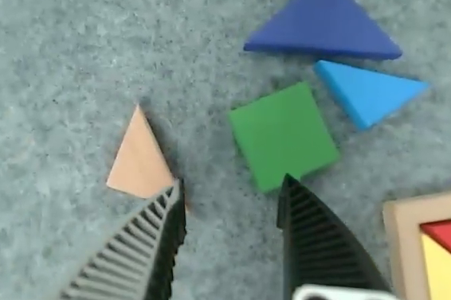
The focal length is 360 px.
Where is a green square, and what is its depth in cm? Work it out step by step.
Pixel: (283, 137)
Edges: (265, 97), (301, 176)
Size in the image = √((301 − 265)² + (176 − 97)²) = 87 px
True size ≈ 3.5 cm
Distance from the camera = focal length × true size / size in the image = 360 × 3.5 / 87 = 14.5 cm
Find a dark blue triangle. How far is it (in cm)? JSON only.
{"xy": [322, 23], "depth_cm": 15.0}
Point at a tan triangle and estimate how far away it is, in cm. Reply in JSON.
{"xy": [139, 174], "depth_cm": 14.0}
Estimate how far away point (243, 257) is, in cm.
15.1
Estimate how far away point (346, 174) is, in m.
0.157
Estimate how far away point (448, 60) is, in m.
0.163
